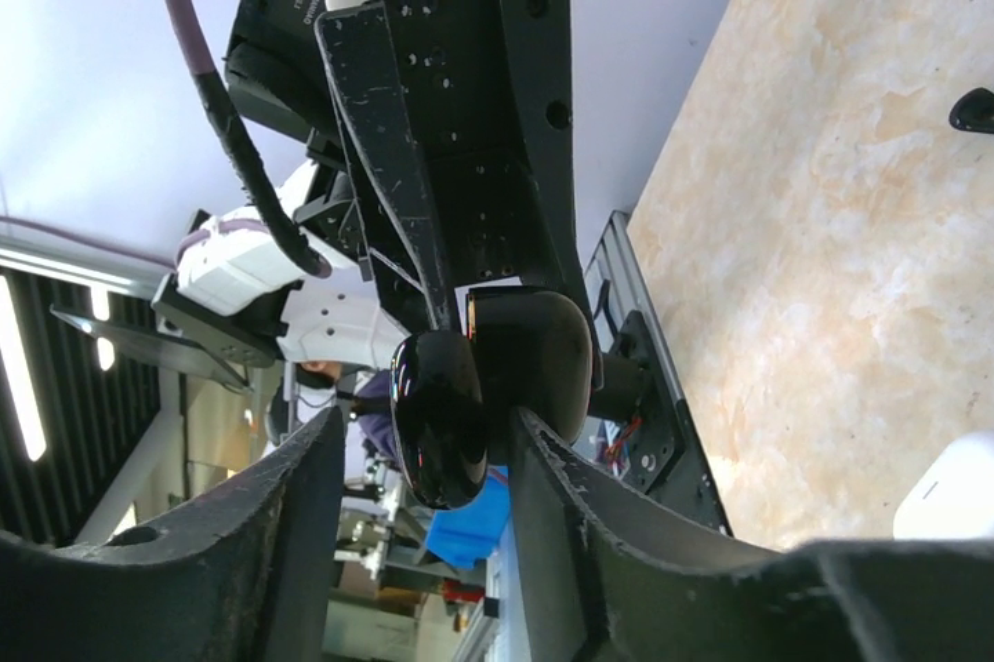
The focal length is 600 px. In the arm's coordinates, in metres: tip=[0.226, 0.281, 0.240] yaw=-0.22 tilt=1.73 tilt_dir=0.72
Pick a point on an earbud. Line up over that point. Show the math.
Earbud: pixel (982, 111)
Where the gripper would land: right of the picture
Offset right in the picture ≈ 0.158 m, ignoring height (the point only appears left of the landing spot because of the viewpoint)
Offset up in the picture ≈ 0.137 m
Picture right, in the arm's axes = (cos(yaw), sin(yaw)) = (cos(-0.22), sin(-0.22)) = (0.976, -0.218)
Picture up, in the arm's axes = (-sin(yaw), cos(yaw)) = (0.218, 0.976)
Move = offset right × picture right + offset up × picture up = 0.158 × (0.976, -0.218) + 0.137 × (0.218, 0.976) = (0.184, 0.099) m
New position = tip + move = (0.226, 0.281) + (0.184, 0.099) = (0.410, 0.380) m
Distance to move = √(0.184² + 0.099²) = 0.209 m
Lined up before the move (within 0.02 m)? 0.209 ≥ 0.02, so no
